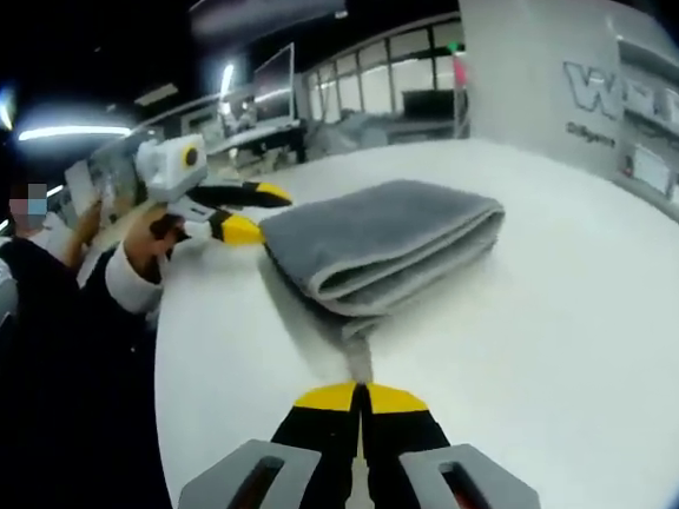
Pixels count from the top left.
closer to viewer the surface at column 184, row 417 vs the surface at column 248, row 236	the surface at column 184, row 417
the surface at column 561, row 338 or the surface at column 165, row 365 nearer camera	the surface at column 561, row 338
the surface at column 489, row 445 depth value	9 centimetres
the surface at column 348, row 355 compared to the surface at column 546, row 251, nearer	the surface at column 348, row 355
